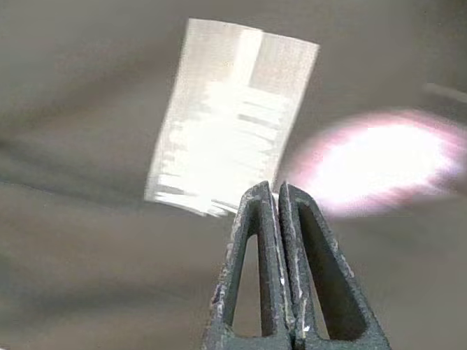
Question: Work out how long the neck tag is. A rough figure will do. Spell it out.
Answer: Eighty-six millimetres.

Question: The neck tag width? A rough figure will do. Spell it out.
Answer: Fifty-eight millimetres.

Question: Depth of the neck tag from the viewer? A rough figure will do. Spell it out.
Answer: Two hundred six millimetres.

